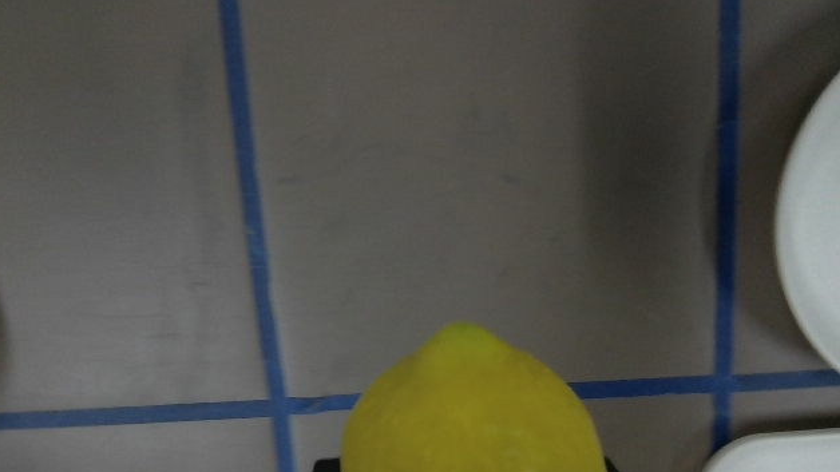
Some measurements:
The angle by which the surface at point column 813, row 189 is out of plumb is 80°.
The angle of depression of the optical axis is 81°.
